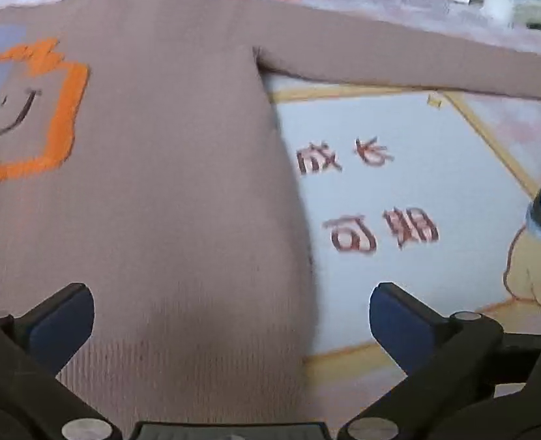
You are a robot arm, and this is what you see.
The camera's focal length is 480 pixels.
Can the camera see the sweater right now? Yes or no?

Yes

